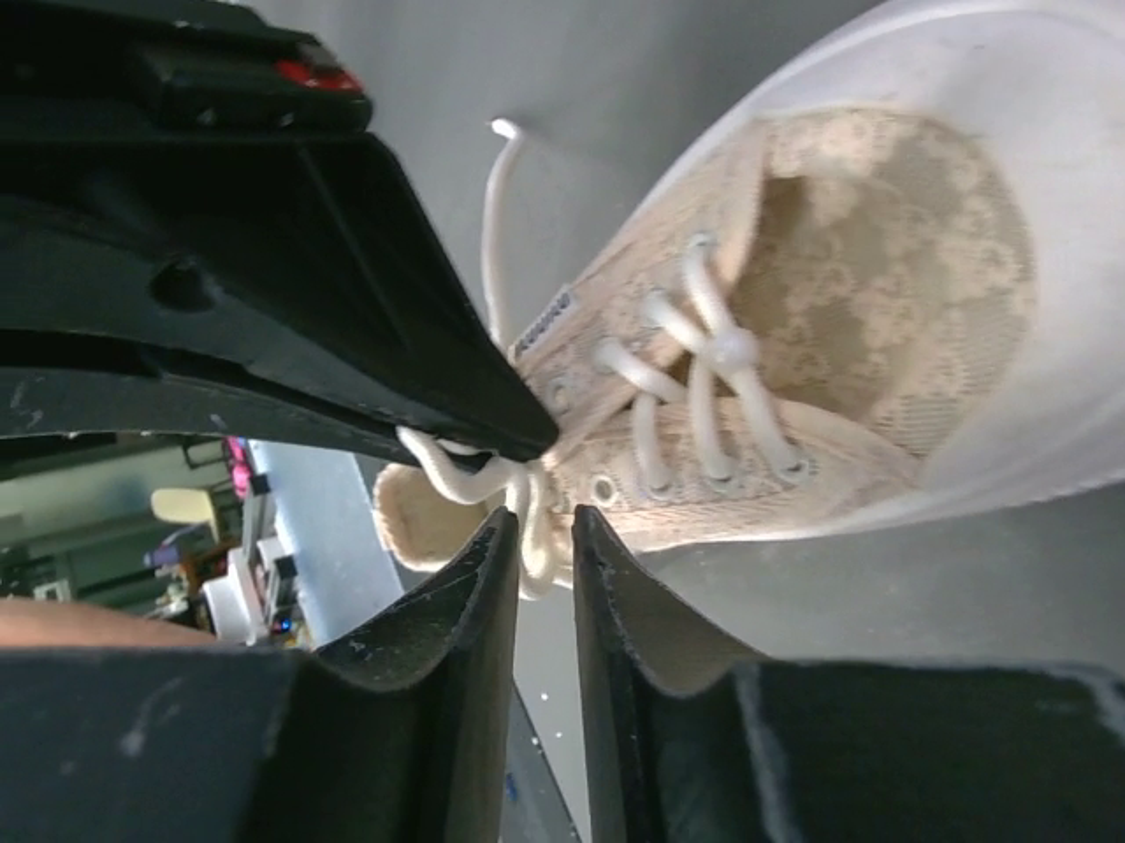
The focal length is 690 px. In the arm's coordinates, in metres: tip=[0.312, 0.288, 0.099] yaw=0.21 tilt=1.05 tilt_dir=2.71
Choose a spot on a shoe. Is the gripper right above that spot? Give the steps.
Shoe: at (849, 320)
Where the gripper would land: (629, 494)
Error right in the picture: about 0.036 m
Error up in the picture: about 0.044 m
Picture right, in the arm's axes = (cos(yaw), sin(yaw)) = (cos(0.21), sin(0.21)) = (0.978, 0.208)
Picture up, in the arm's axes = (-sin(yaw), cos(yaw)) = (-0.208, 0.978)
Move = error right * picture right + error up * picture up = 0.036 * (0.978, 0.208) + 0.044 * (-0.208, 0.978) = (0.026, 0.051) m
Target = tip + move = (0.312, 0.288) + (0.026, 0.051) = (0.338, 0.339) m
Distance to move = sqrt(0.026^2 + 0.051^2) = 0.057 m
Lined up (within 0.02 m)? 0.057 >= 0.02, so no
